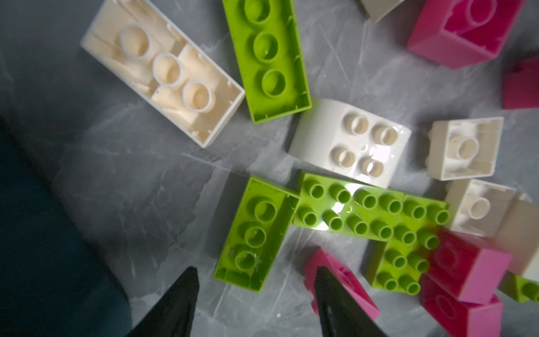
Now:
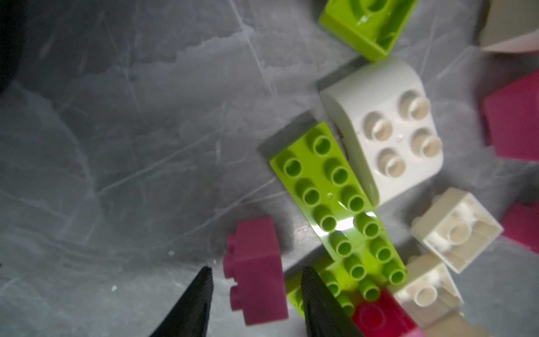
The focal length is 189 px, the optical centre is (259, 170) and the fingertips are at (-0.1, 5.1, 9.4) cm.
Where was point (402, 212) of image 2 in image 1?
[412, 163]
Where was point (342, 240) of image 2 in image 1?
[380, 228]
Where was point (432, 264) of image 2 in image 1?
[464, 185]
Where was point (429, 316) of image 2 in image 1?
[495, 219]
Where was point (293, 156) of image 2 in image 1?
[305, 210]
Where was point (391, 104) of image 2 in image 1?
[340, 133]
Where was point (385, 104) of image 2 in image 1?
[335, 138]
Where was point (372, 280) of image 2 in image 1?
[427, 230]
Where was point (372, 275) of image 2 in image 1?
[424, 227]
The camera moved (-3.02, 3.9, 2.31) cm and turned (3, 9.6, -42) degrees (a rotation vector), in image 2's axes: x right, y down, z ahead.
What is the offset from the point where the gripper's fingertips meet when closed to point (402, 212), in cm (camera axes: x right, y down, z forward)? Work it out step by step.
In image 1: (412, 163)
Lens distortion: small
With the camera's turn undone = (412, 163) rotated by (-3, -9.6, 42) degrees = (336, 257)
Shift in x = 336 − 402 = -66 px
Pixels from centre = 336 − 259 = 77 px
Depth = (focal length × move right − pixels from centre × move ahead) / shift = (189 × (-3.02) − 77 × 2.31) / (-66) = (-570.78 − 177.87) / (-66) = -748.65 / (-66) = 11.3 cm
Right of the camera = (x − centre x) × depth / focal length = (402 − 259) × 11.3 / 189 = 8.5 cm
Down from the camera = (y − centre y) × depth / focal length = (212 − 170) × 11.3 / 189 = 2.5 cm
From the fingertips = (right, down, depth) − fingertips = (8.5, 2.5, 11.3) − (-0.1, 5.1, 9.4) = (8.6, -2.6, 1.9) cm
Between the fingers? no
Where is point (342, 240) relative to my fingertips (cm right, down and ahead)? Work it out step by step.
In image 1: (380, 228)
Lens distortion: small
With the camera's turn undone = (380, 228) rotated by (-3, -9.6, 42) degrees = (276, 288)
Shift in x = 276 − 342 = -66 px
Pixels from centre = 276 − 259 = 17 px
Depth = (focal length × move right − pixels from centre × move ahead) / shift = (189 × (-3.02) − 17 × 2.31) / (-66) = (-570.78 − 39.27) / (-66) = -610.05 / (-66) = 9.2 cm
Right of the camera ≈ 4.1 cm
Down from the camera ≈ 3.2 cm
From the fingertips = (right, down, depth) − fingertips = (4.1, 3.2, 9.2) − (-0.1, 5.1, 9.4) = (4.2, -1.9, -0.2) cm
Between the fingers? maybe
